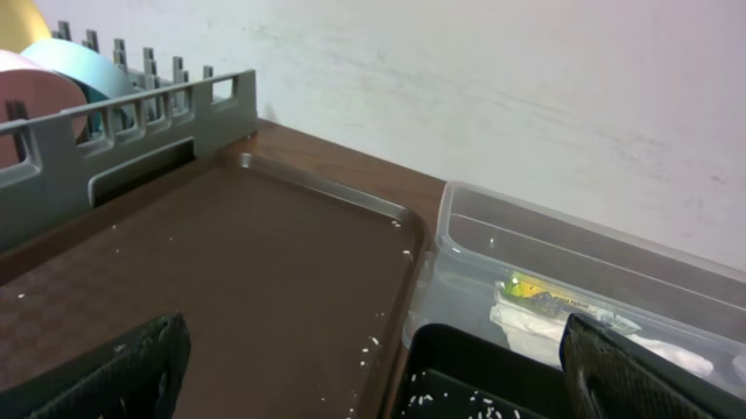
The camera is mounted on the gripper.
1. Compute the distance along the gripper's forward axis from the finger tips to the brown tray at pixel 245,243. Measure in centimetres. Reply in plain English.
In the gripper's forward direction, the gap from the tips to the brown tray at pixel 245,243 measures 25.4 centimetres.
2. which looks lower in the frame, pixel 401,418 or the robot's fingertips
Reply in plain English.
Pixel 401,418 is lower in the frame.
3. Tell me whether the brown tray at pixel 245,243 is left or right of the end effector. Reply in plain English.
Horizontally, the brown tray at pixel 245,243 is offset from the gripper to the left.
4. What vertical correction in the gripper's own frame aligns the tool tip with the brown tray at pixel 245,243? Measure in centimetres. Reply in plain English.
The up/down offset of the brown tray at pixel 245,243 from the tool axis, in the tool frame, is 11.7 centimetres down.
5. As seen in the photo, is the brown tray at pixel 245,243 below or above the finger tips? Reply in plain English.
The brown tray at pixel 245,243 appears above the finger tips in the photo.
